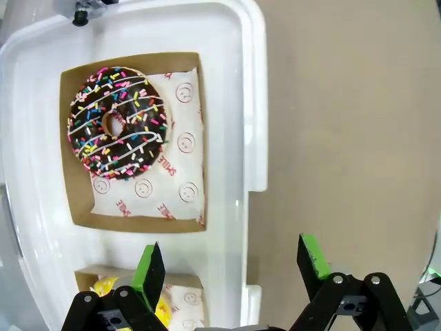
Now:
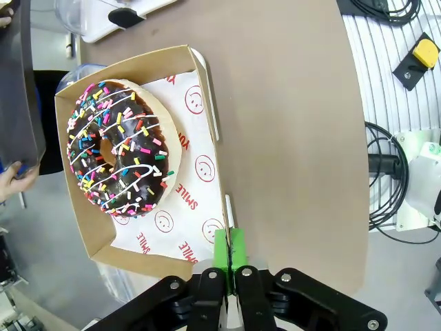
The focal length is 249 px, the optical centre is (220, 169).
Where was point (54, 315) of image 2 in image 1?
out of view
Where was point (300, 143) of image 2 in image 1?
[381, 204]
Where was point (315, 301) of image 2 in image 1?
on the gripper
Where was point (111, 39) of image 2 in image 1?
out of view
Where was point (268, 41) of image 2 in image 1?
[368, 30]
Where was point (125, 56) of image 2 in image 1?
out of view
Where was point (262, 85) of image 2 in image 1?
[350, 99]
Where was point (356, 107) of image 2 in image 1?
out of view
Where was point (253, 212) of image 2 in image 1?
[284, 301]
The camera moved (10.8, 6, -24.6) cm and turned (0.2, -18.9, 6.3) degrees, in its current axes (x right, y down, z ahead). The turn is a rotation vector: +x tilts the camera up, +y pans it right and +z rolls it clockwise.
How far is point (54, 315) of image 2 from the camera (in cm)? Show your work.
Match in image 1: out of view, so can't triangulate
Depth by eye: about 284.3 cm
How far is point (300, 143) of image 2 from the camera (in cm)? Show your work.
Match in image 1: (381, 204)
Lens distortion: too large to triangulate
Depth by eye: about 40.7 cm
